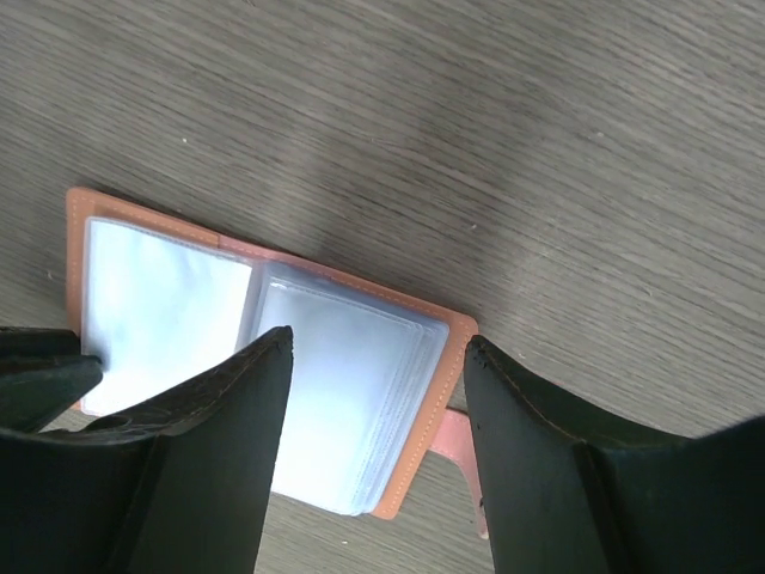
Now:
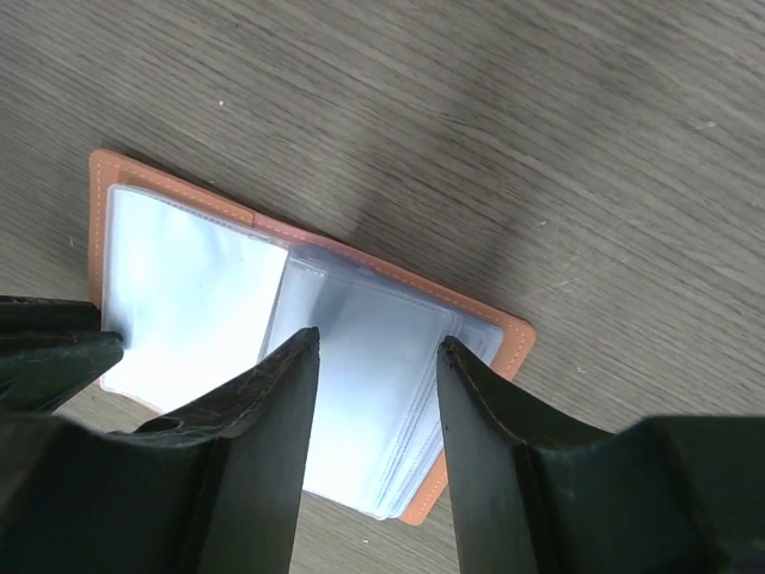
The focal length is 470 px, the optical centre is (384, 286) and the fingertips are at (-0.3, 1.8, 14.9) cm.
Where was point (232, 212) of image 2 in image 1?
[199, 235]
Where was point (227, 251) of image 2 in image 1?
[197, 271]
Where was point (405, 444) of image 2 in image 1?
[380, 443]
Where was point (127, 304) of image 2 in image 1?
[105, 328]
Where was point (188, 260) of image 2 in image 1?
[160, 282]
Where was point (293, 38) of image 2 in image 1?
[245, 82]
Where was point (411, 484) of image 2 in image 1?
[381, 478]
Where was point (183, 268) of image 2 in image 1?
[156, 290]
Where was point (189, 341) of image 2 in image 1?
[165, 359]
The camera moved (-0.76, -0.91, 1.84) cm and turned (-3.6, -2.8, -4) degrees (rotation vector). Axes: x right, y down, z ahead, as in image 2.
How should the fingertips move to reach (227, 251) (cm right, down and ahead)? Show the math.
In image 1: (197, 271)
Lens distortion: small
Without the rotation = (197, 271) rotated by (3.6, 2.8, 4) degrees = (225, 230)
Shift in y = 230 − 251 = -21 px
Pixels from centre = 230 − 286 = -56 px
Depth = (focal length × move down − pixels from centre × move ahead) ÷ shift = (470 × (-0.91) − (-56) × 1.84) ÷ (-21) = (-427.7 − (-103.04)) ÷ (-21) = -324.66 ÷ (-21) = 15.5 cm
Right of the camera = (x − centre x) × depth ÷ focal length = (227 − 384) × 15.5 ÷ 470 = -5.2 cm
Down from the camera = (y − centre y) × depth ÷ focal length = (251 − 286) × 15.5 ÷ 470 = -1.2 cm
From the fingertips = (right, down, depth) − fingertips = (-5.2, -1.2, 15.5) − (-0.3, 1.8, 14.9) = (-4.9, -3.0, 0.6) cm
Between the fingers? no
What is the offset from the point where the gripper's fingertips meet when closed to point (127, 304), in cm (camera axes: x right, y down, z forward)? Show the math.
In image 1: (105, 328)
Lens distortion: small
Without the rotation = (105, 328) rotated by (3.6, 2.8, 4) degrees = (135, 279)
Shift in y = 279 − 304 = -25 px
Pixels from centre = 279 − 286 = -7 px
Depth = (focal length × move down − pixels from centre × move ahead) ÷ shift = (470 × (-0.91) − (-7) × 1.84) ÷ (-25) = (-427.7 − (-12.88)) ÷ (-25) = -414.82 ÷ (-25) = 16.6 cm
Right of the camera = (x − centre x) × depth ÷ focal length = (127 − 384) × 16.6 ÷ 470 = -9.1 cm
Down from the camera = (y − centre y) × depth ÷ focal length = (304 − 286) × 16.6 ÷ 470 = 0.6 cm
From the fingertips = (right, down, depth) − fingertips = (-9.1, 0.6, 16.6) − (-0.3, 1.8, 14.9) = (-8.8, -1.2, 1.7) cm
Between the fingers? no
